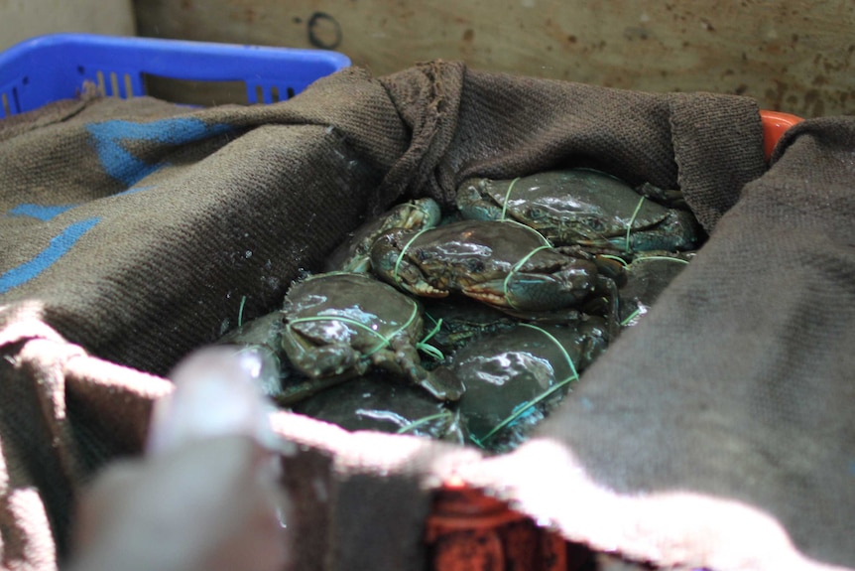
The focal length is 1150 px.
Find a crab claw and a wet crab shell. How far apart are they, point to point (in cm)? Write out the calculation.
Crab claw: at (400, 268), depth ~ 78.5 cm
Wet crab shell: at (581, 211), depth ~ 83.5 cm
Difference in the image plane ~ 13.8 cm
Depth difference = 83.5 - 78.5 = 5.0 cm
Distance = sqrt(difference in the image plane**2 + depth difference**2) = sqrt(13.8**2 + 5.0**2) = 14.7 cm
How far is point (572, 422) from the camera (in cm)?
56.7
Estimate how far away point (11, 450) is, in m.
0.619
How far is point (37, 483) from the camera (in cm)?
62.6
